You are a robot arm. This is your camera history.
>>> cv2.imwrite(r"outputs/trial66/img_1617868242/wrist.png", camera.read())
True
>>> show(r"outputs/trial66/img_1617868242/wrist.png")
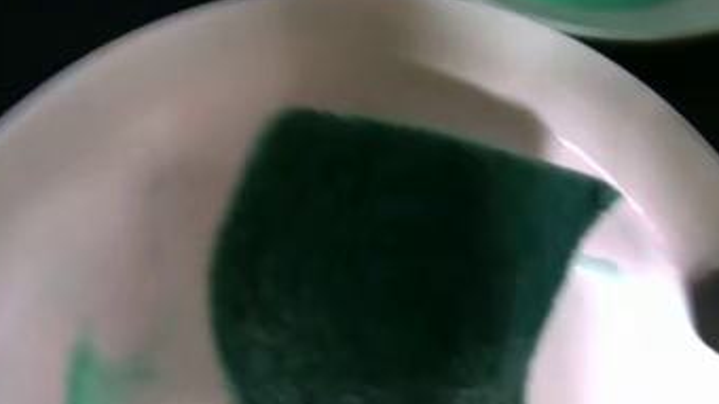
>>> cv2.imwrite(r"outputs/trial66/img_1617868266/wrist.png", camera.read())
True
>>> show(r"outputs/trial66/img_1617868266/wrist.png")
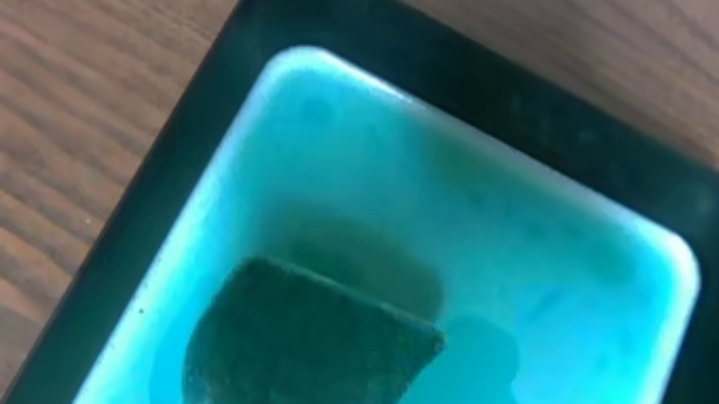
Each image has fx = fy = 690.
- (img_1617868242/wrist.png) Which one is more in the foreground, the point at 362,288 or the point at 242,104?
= point at 362,288
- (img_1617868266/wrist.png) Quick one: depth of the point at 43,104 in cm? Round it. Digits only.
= 23
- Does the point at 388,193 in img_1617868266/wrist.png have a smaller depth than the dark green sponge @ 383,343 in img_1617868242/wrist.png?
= nope
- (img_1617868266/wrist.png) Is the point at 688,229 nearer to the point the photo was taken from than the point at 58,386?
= nope
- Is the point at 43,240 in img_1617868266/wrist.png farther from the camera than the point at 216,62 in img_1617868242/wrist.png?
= yep
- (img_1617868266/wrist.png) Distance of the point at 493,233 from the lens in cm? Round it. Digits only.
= 23
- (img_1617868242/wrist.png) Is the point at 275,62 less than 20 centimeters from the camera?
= yep
